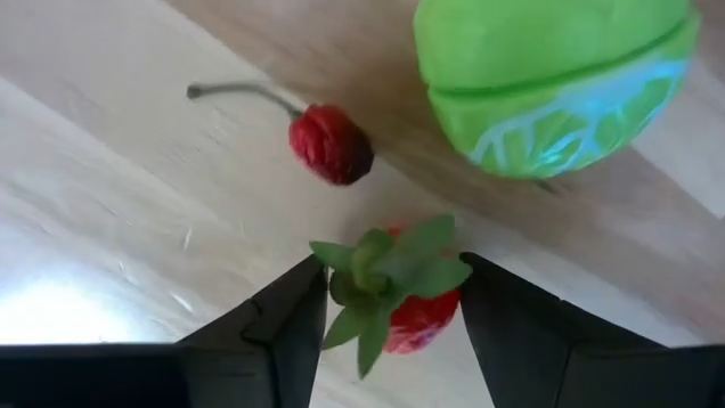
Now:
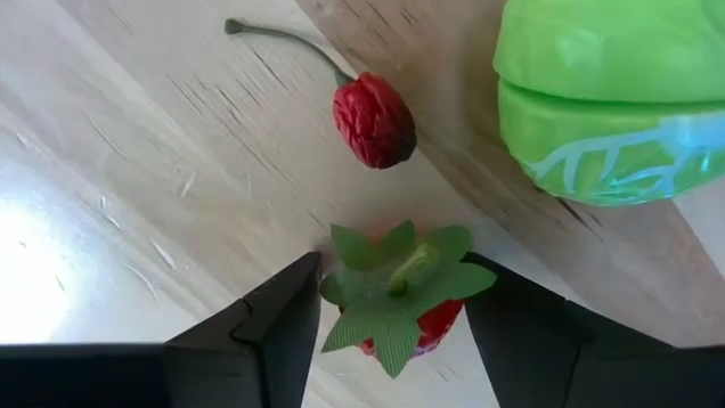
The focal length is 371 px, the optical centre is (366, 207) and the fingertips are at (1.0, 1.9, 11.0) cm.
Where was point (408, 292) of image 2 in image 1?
[390, 291]
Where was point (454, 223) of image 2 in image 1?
[431, 219]
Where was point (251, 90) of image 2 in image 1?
[221, 141]
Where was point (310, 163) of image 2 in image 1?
[287, 193]
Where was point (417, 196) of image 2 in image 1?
[391, 201]
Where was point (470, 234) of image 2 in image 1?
[446, 226]
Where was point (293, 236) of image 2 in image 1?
[287, 259]
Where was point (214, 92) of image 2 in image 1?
[192, 151]
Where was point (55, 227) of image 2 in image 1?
[85, 295]
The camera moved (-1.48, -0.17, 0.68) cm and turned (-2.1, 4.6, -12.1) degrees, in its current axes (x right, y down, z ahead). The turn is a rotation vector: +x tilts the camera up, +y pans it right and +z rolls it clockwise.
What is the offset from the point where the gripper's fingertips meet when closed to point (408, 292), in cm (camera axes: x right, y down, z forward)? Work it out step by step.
In image 1: (390, 291)
Lens distortion: small
Corrected for the turn = (390, 291) rotated by (2.1, -4.6, 12.1) degrees = (344, 277)
Disparity in x = 344 - 408 = -64 px
Pixels from centre = 344 - 366 = -22 px
Depth = (focal length * move right - pixels from centre * move ahead) / disparity = (371 * (-1.48) - (-22) * 0.68) / (-64) = (-549.08 - (-14.96)) / (-64) = -534.12 / (-64) = 8.3 cm
Right of the camera = (x - centre x) * depth / focal length = (408 - 366) * 8.3 / 371 = 0.9 cm
Down from the camera = (y - centre y) * depth / focal length = (292 - 207) * 8.3 / 371 = 1.9 cm
From the fingertips = (right, down, depth) - fingertips = (0.9, 1.9, 8.3) - (1.0, 1.9, 11.0) = (-0.1, 0.0, -2.7) cm
Between the fingers? yes
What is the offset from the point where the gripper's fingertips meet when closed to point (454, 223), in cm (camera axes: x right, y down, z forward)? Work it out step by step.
In image 1: (431, 219)
Lens distortion: small
Corrected for the turn = (431, 219) rotated by (2.1, -4.6, 12.1) degrees = (398, 216)
Disparity in x = 398 - 454 = -56 px
Pixels from centre = 398 - 366 = 32 px
Depth = (focal length * move right - pixels from centre * move ahead) / disparity = (371 * (-1.48) - 32 * 0.68) / (-56) = (-549.08 - 21.76) / (-56) = -570.84 / (-56) = 10.2 cm
Right of the camera = (x - centre x) * depth / focal length = (454 - 366) * 10.2 / 371 = 2.4 cm
Down from the camera = (y - centre y) * depth / focal length = (223 - 207) * 10.2 / 371 = 0.4 cm
From the fingertips = (right, down, depth) - fingertips = (2.4, 0.4, 10.2) - (1.0, 1.9, 11.0) = (1.4, -1.5, -0.8) cm
Between the fingers? maybe
